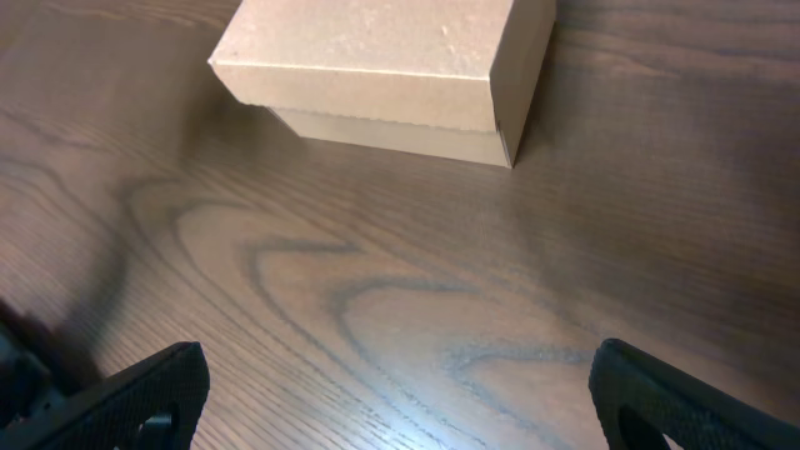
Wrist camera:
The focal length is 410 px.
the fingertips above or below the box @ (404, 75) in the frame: Below.
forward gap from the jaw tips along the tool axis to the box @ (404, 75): 151 millimeters.
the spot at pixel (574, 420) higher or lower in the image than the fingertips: Lower.
